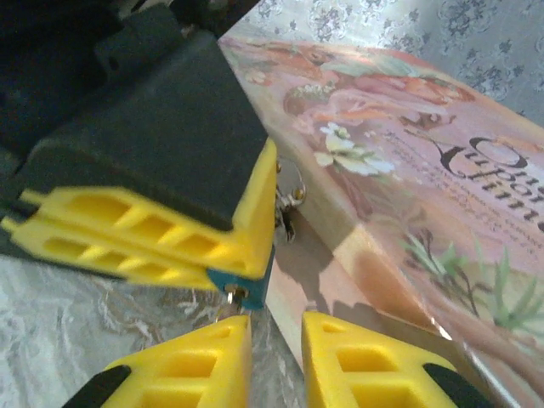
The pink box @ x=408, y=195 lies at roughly 0.120 metres from the camera.
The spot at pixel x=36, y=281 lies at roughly 0.157 metres from the camera.
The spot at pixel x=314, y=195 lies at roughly 0.117 metres from the camera.
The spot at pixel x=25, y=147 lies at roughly 0.055 metres from the camera.
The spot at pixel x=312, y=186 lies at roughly 0.118 metres from the camera.
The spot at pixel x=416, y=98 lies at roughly 0.191 metres from the camera.
